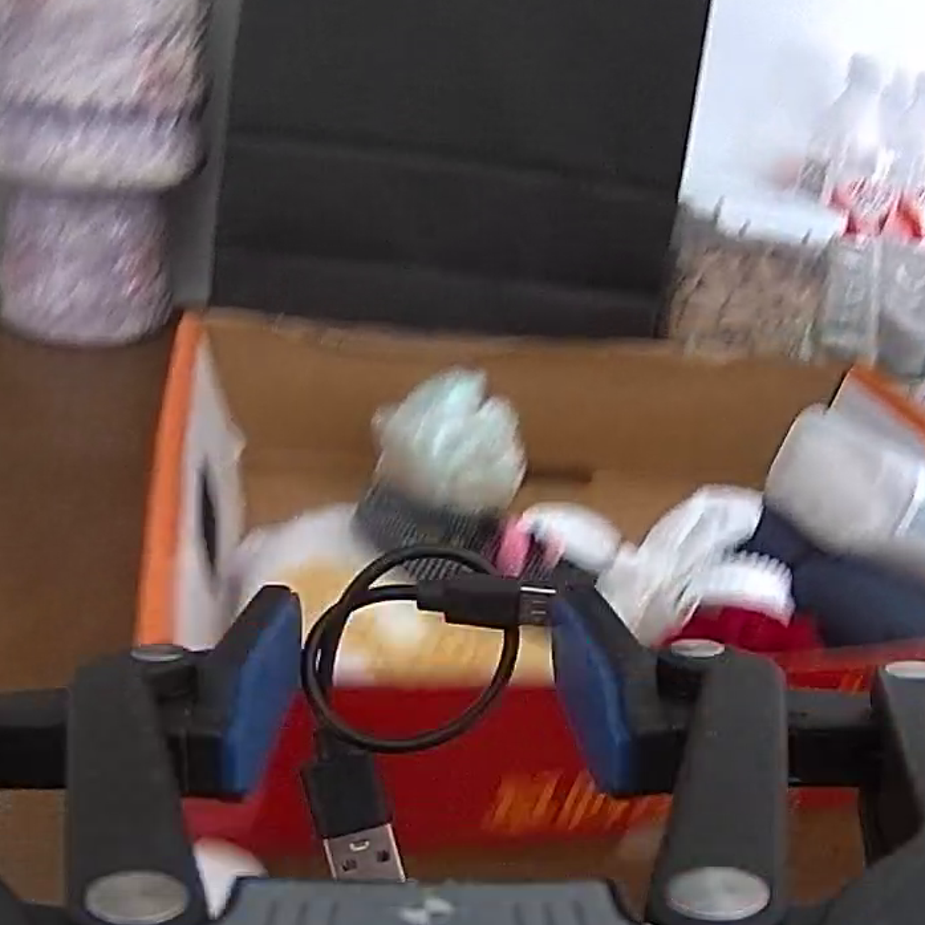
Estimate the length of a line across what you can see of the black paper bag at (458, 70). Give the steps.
Real span ≈ 25.1 cm
Edges: (237, 39), (693, 104)
Span in the image = sqrt((693 - 237)^2 + (104 - 39)^2) = 461 px
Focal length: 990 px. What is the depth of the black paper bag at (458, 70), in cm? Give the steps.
Distance from the camera = focal length * real span / span in the image = 990 * 25.1 / 461 = 53.9 cm
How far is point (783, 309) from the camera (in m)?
0.583
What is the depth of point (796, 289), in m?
0.578
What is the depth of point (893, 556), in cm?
34.2
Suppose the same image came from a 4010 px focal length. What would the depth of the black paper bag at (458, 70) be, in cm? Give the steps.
Distance from the camera = focal length * real span / span in the image = 4010 * 25.1 / 461 = 218.3 cm
